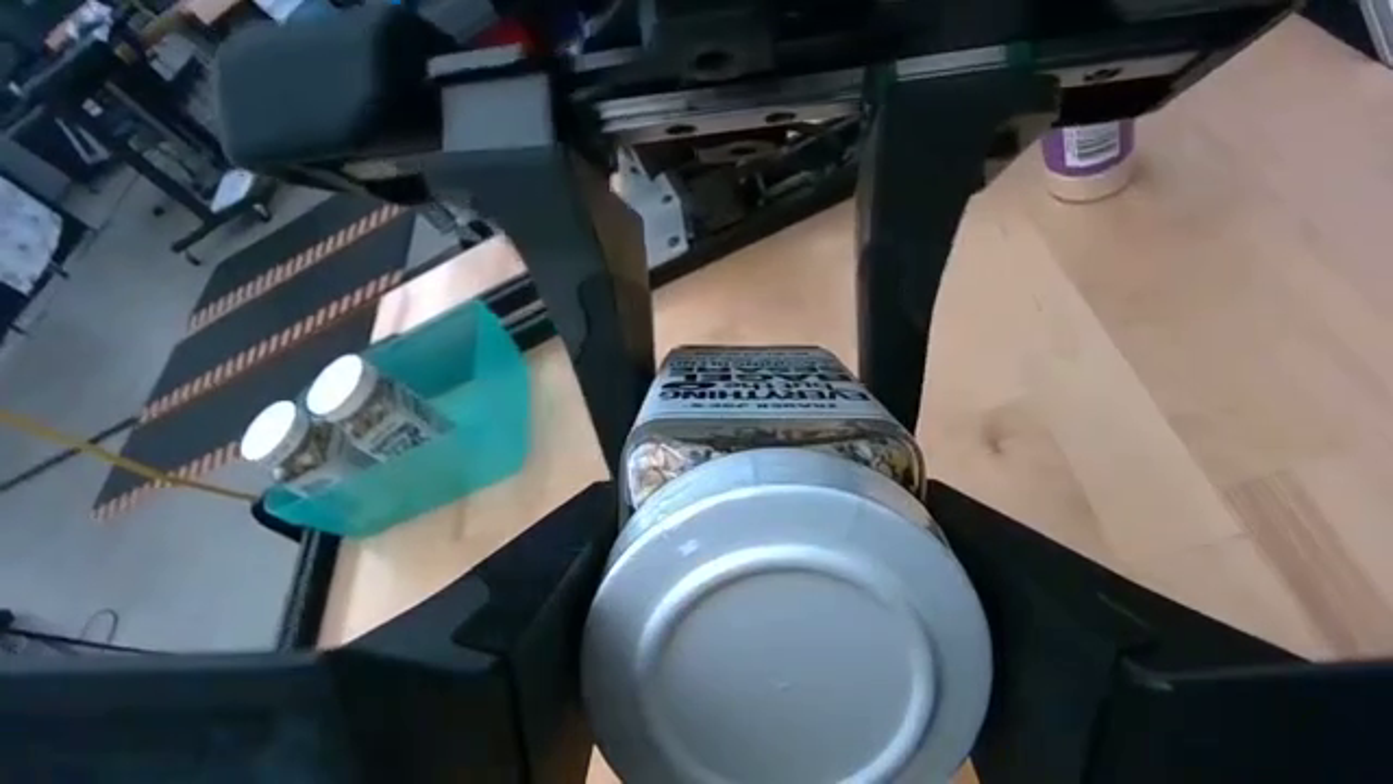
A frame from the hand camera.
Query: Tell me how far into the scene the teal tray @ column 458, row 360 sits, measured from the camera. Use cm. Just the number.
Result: 55.3
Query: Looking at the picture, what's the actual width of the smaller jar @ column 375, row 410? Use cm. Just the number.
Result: 4.8
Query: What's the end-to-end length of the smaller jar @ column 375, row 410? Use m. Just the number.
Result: 0.080
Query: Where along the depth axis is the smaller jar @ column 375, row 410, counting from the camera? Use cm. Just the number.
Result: 45.6
